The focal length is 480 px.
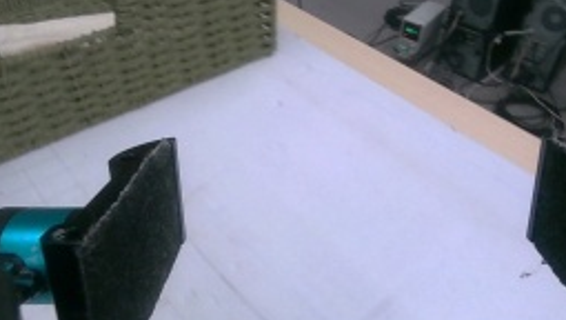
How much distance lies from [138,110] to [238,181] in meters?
0.120

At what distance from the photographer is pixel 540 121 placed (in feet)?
4.963

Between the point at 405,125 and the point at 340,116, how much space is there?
0.179 ft

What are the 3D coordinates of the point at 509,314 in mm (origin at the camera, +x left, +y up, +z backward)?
(-131, -89, -275)

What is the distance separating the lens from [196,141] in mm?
381

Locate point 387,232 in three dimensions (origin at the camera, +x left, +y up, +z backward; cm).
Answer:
(-6.9, -4.8, -31.8)

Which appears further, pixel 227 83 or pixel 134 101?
pixel 227 83

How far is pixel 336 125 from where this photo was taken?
40.0cm

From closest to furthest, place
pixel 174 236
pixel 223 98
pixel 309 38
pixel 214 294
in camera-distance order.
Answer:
pixel 174 236 → pixel 214 294 → pixel 223 98 → pixel 309 38

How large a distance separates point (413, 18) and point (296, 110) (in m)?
1.386

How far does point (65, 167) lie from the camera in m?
0.355

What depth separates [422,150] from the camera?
379 millimetres

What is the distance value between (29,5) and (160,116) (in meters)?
0.125

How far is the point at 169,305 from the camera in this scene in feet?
0.904

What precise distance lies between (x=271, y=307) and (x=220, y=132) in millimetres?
161

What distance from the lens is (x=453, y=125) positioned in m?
0.420

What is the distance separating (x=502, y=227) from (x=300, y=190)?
0.141 meters

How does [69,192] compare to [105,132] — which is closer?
[69,192]

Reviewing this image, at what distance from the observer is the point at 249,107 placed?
0.414 meters

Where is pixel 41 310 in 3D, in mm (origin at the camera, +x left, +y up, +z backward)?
(132, -82, -272)

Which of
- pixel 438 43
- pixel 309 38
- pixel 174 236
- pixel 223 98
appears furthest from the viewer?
pixel 438 43

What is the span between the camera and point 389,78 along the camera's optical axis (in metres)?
0.479

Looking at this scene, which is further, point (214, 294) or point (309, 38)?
point (309, 38)
